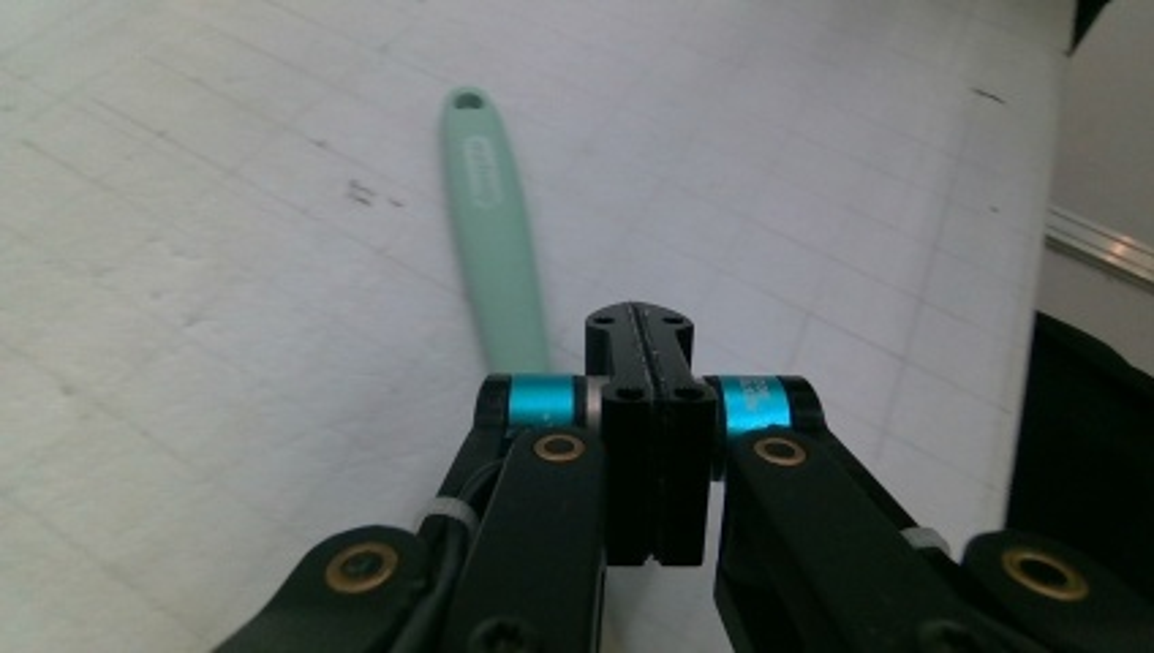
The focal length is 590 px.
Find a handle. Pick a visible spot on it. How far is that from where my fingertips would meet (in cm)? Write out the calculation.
Where the fingertips would meet: at (627, 365), depth ~ 11.4 cm
Handle: at (493, 229), depth ~ 14.3 cm
Ahead = object depth - fingertip depth = 14.3 - 11.4 = 2.9 cm
Right of the fingertips ~ -3.0 cm
Down from the fingertips ~ -3.1 cm
Total distance = sqrt(ahead**2 + right**2 + down**2) = sqrt(2.9**2 + (-3.0)**2 + (-3.1)**2) = 5.2 cm
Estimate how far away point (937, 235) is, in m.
0.16
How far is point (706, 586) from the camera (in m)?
0.11
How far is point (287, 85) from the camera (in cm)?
16.7
